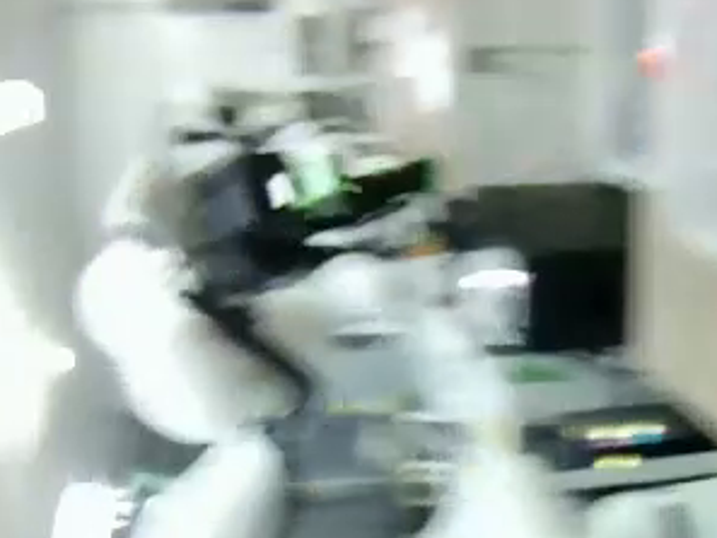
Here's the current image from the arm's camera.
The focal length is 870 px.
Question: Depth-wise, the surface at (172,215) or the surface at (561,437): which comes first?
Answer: the surface at (172,215)

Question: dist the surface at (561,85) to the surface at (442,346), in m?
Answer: 1.01 meters

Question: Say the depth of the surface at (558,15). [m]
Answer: 2.88 meters

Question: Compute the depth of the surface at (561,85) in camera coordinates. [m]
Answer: 2.89 meters

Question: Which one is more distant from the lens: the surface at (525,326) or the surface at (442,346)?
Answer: the surface at (442,346)

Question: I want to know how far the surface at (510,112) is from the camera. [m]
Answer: 2.89 meters

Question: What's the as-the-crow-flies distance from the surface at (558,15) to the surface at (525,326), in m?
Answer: 1.35 meters

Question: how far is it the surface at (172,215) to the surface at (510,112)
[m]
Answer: 2.38 meters

